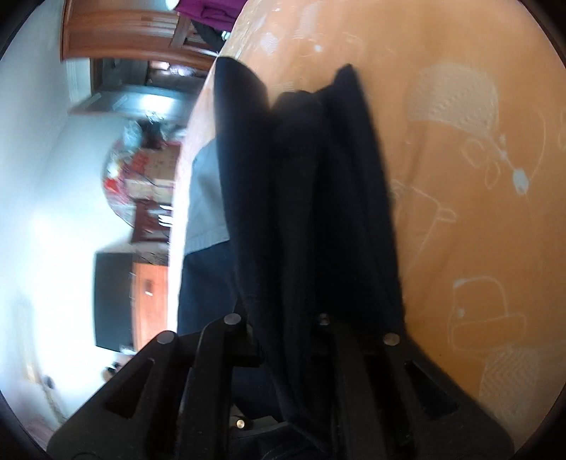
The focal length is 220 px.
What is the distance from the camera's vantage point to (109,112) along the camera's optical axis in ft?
5.066

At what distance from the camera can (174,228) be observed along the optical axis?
905 mm

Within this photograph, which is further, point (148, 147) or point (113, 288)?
point (148, 147)

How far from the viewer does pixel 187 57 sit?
4.440ft

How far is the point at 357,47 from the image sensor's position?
0.074 meters

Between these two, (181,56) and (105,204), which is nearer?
(181,56)

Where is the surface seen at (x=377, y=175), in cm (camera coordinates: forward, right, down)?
(7.6, 3.8, -1.9)

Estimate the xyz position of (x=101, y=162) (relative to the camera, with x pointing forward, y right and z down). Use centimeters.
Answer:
(169.6, -193.3, -68.5)

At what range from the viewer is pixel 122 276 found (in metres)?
1.364

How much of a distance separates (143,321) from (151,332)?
9.5 cm

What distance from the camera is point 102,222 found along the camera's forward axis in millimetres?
1574

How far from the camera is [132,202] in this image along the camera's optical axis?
1.735 m

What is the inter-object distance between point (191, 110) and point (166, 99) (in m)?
0.449

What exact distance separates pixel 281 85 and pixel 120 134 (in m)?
2.710

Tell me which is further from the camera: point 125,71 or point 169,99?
point 125,71

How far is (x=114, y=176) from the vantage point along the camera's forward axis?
63.62 inches

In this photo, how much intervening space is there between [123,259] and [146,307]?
50.5 cm
